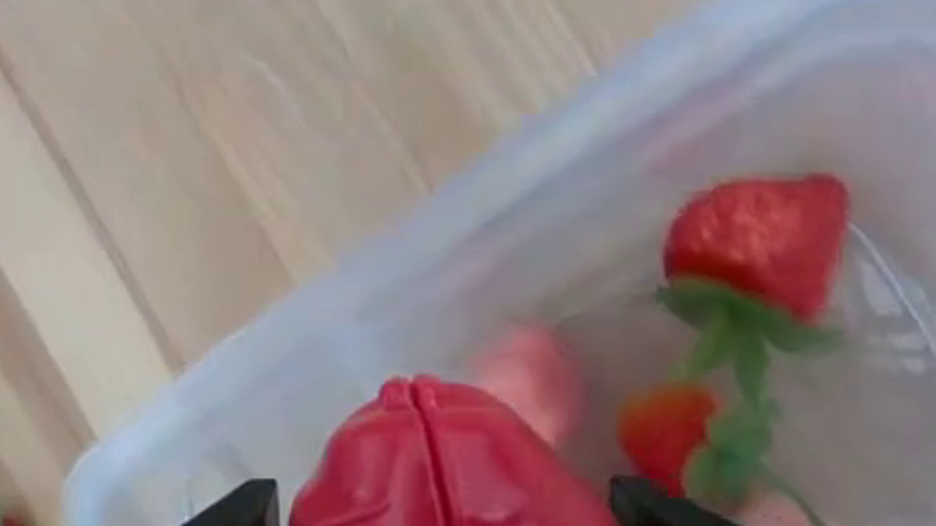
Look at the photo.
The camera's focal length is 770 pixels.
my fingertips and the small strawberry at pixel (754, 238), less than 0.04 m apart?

No.

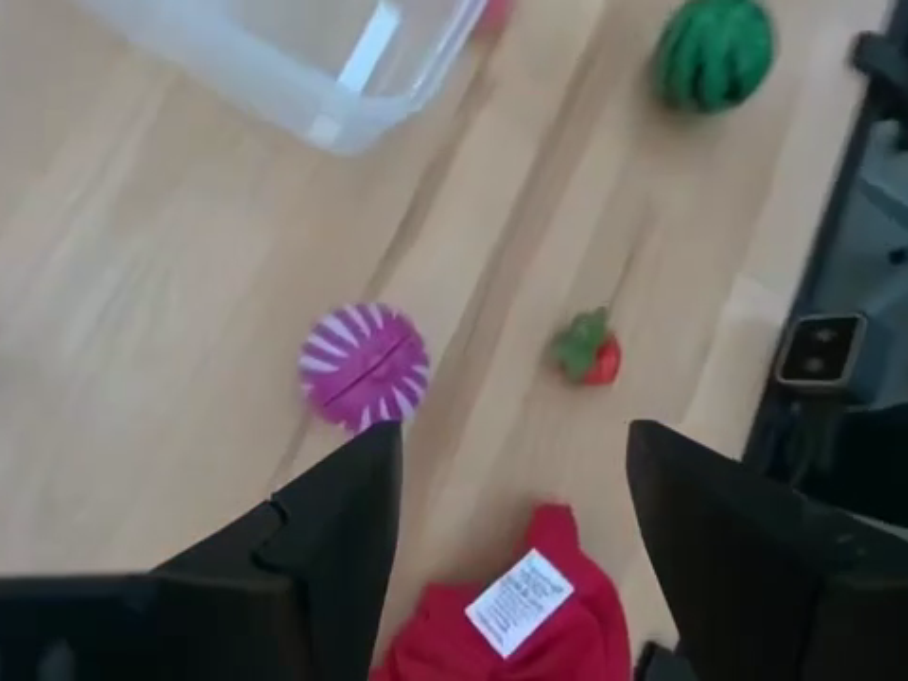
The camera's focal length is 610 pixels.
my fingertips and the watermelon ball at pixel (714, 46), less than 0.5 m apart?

Yes.

